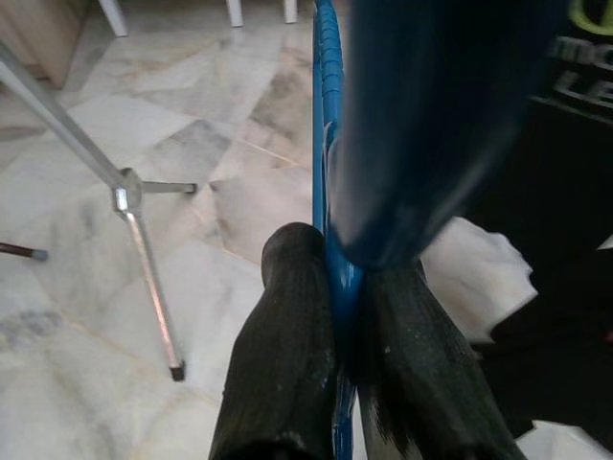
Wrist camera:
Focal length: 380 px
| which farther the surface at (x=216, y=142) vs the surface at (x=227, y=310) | The surface at (x=216, y=142). |
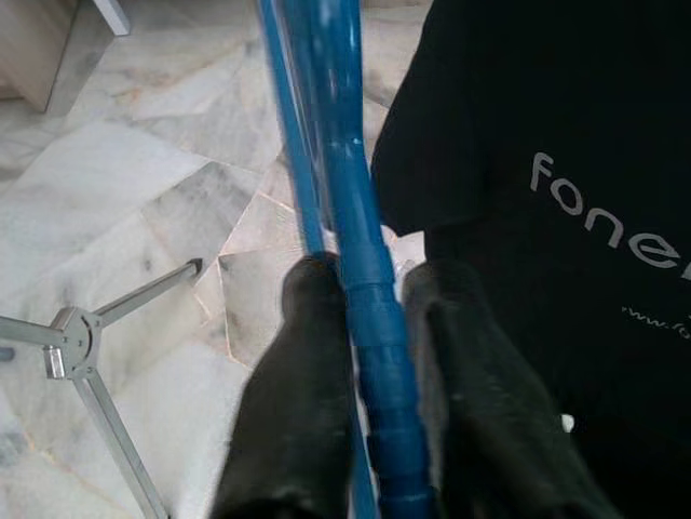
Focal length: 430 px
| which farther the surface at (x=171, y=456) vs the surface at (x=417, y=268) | The surface at (x=171, y=456). |
